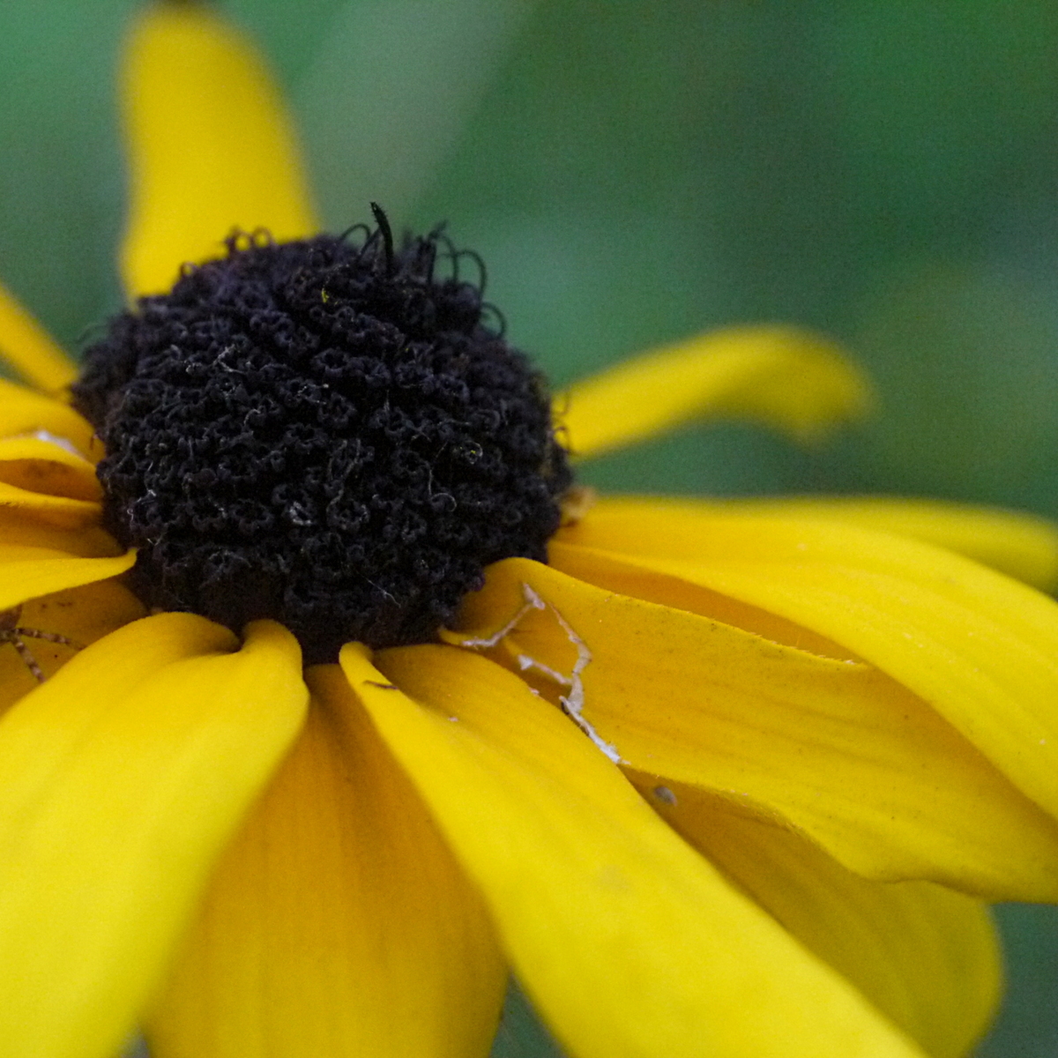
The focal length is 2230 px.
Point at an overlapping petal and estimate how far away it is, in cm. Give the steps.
Location: (716, 388)
Edges: (555, 411), (857, 371)
Size in pixels = √((857 - 555)² + (411 - 371)²) = 305 px
Actual size ≈ 1.3 cm
Depth = focal length · actual size / size in pixels = 2230 · 1.3 / 305 = 9.5 cm
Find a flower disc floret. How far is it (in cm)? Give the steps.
Location: (319, 442)
Edges: (74, 399), (569, 476)
Size in pixels = √((569 - 74)² + (476 - 399)²) = 501 px
Actual size ≈ 1.6 cm
Depth = focal length · actual size / size in pixels = 2230 · 1.6 / 501 = 7.1 cm
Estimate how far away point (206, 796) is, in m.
0.054
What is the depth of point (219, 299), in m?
0.073
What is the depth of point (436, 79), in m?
0.127
